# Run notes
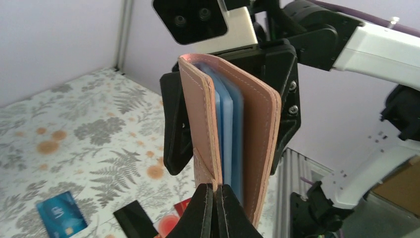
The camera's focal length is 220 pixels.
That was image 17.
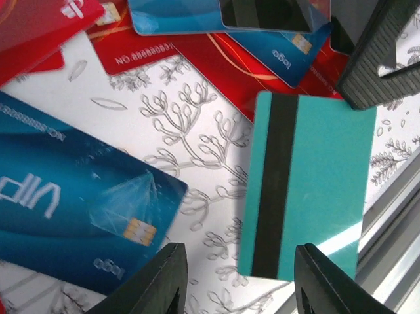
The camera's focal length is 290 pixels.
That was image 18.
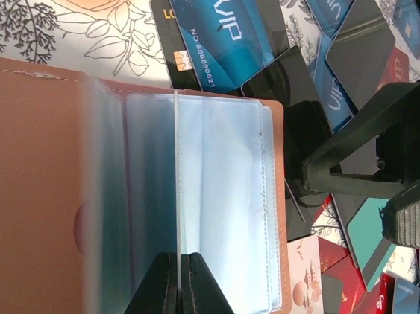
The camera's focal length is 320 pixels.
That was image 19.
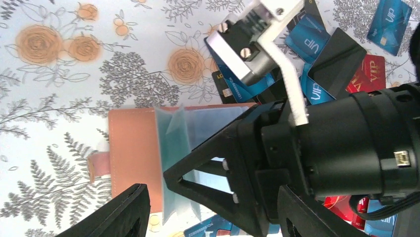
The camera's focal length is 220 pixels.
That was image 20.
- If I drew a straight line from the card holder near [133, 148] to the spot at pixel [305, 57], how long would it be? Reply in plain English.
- Going straight from the card holder near [133, 148] to the spot at pixel [305, 57] covers 23.1 centimetres.
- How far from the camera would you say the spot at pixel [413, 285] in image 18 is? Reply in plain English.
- From the lens, the spot at pixel [413, 285] in image 18 is about 15.3 centimetres away.
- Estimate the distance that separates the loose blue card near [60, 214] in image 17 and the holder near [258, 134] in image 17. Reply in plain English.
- The distance separating the loose blue card near [60, 214] in image 17 and the holder near [258, 134] in image 17 is roughly 43.8 centimetres.
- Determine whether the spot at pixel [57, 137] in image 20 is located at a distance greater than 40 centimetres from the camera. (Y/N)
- N.
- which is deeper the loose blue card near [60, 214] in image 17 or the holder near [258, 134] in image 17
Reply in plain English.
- Of the two, the loose blue card near [60, 214] in image 17 and the holder near [258, 134] in image 17, the farther is the loose blue card.
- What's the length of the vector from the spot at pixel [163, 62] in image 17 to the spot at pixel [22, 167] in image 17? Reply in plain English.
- Measured point to point, the spot at pixel [163, 62] in image 17 and the spot at pixel [22, 167] in image 17 are 51.8 centimetres apart.
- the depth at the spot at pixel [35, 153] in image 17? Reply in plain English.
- The estimated depth of the spot at pixel [35, 153] in image 17 from the camera is 44.5 centimetres.
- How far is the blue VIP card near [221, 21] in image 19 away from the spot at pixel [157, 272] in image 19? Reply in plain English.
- The spot at pixel [157, 272] in image 19 lies at a distance from the blue VIP card near [221, 21] in image 19 of about 12.1 centimetres.
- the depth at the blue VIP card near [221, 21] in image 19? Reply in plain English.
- From the lens, the blue VIP card near [221, 21] in image 19 is about 15.3 centimetres away.
